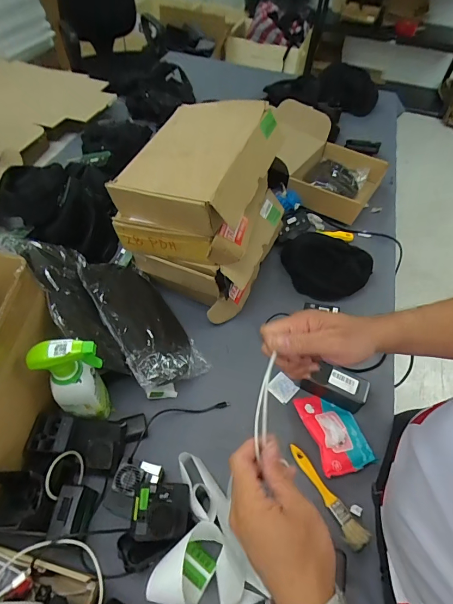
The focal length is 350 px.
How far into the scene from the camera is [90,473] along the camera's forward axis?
1.909 ft

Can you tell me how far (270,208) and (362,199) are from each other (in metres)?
0.425

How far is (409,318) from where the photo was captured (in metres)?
0.394

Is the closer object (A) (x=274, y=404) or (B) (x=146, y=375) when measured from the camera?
(B) (x=146, y=375)

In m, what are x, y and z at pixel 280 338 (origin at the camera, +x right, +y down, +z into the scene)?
(0.054, 0.036, 0.356)

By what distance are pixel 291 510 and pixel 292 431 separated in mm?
346

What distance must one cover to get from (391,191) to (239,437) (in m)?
0.952

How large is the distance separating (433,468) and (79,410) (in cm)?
48.9

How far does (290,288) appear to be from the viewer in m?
0.829

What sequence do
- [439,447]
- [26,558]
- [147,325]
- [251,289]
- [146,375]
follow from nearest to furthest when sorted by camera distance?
[439,447], [26,558], [146,375], [147,325], [251,289]

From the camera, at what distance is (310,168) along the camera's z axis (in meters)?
1.167

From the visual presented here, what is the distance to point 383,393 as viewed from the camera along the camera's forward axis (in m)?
0.690

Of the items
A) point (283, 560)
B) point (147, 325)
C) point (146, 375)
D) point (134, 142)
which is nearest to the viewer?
point (283, 560)

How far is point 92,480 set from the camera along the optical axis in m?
0.579

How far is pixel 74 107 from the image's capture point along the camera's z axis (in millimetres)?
1221

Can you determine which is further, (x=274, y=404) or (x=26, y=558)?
(x=274, y=404)

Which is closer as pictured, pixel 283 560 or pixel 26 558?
pixel 283 560

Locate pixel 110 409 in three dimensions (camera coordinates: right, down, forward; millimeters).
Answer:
(-208, 193, 635)

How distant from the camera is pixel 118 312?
0.659 m

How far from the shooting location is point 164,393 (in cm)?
65.9

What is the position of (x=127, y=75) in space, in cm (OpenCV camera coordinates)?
(-35.8, -81.4, 127.7)

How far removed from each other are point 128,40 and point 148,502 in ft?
9.090

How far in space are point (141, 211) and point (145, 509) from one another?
47.4cm
